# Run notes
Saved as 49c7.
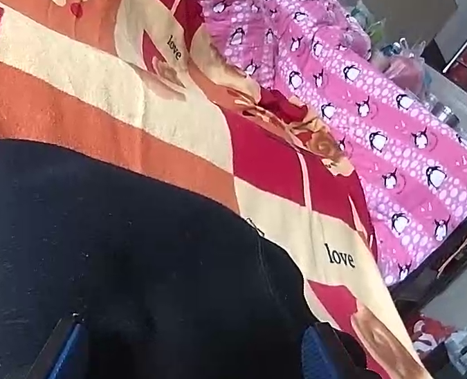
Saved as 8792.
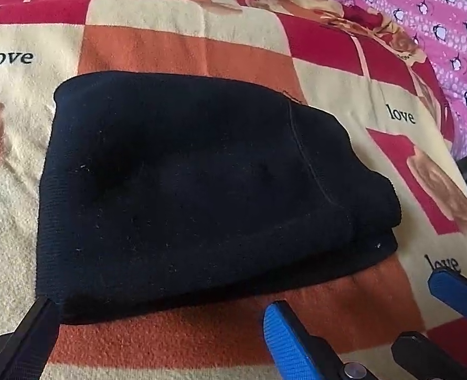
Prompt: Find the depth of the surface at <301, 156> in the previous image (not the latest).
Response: 21.5 inches

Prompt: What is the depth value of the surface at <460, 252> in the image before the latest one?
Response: 52.0 inches

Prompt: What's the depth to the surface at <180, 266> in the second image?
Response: 5.1 inches

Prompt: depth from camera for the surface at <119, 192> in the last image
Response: 5.7 inches

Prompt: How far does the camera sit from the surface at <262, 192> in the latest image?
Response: 6.6 inches

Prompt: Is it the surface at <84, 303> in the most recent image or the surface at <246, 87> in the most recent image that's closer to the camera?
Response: The surface at <84, 303> in the most recent image

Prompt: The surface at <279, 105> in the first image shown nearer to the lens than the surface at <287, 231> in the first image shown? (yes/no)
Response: No

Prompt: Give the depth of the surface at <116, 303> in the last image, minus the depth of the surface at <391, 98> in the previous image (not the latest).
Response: -38.3 inches

